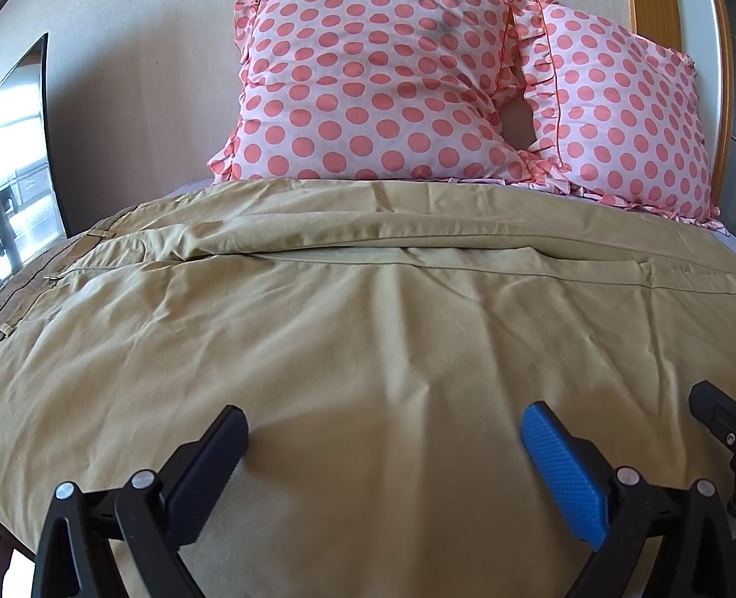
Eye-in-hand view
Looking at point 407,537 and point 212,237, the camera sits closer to point 407,537.
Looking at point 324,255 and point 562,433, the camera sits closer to point 562,433.
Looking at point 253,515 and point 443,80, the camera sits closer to point 253,515.
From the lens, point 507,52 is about 0.409 metres away.
